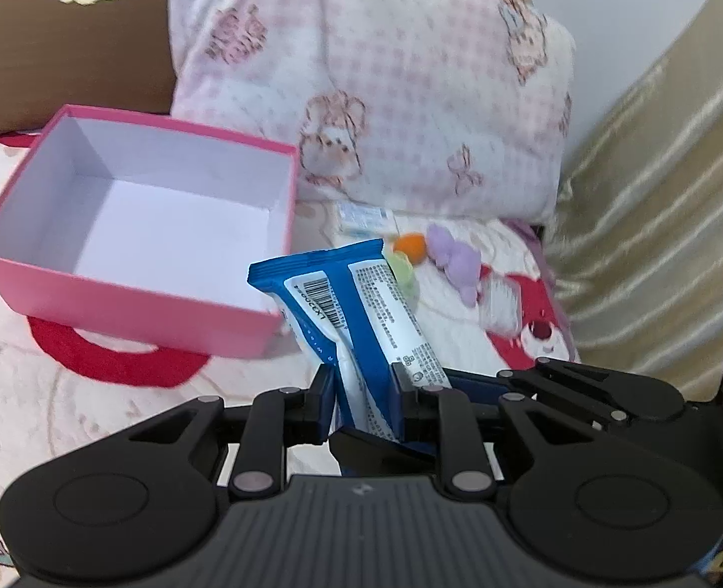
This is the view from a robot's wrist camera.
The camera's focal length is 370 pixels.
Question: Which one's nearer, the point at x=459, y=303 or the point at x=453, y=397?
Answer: point at x=453, y=397

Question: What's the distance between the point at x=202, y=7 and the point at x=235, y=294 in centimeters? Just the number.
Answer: 34.6

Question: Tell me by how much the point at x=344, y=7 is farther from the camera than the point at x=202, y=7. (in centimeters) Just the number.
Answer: 4.7

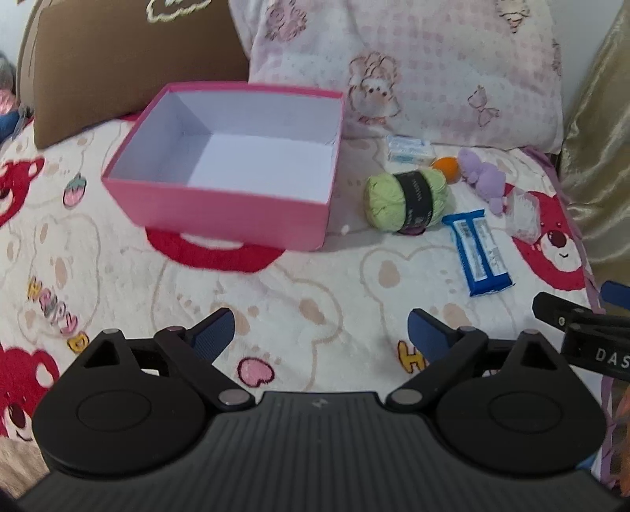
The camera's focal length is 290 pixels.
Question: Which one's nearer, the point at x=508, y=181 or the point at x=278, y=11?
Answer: point at x=278, y=11

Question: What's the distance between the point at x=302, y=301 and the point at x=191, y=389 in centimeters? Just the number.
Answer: 28.1

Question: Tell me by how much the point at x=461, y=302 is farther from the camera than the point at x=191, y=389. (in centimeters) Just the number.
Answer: 28.0

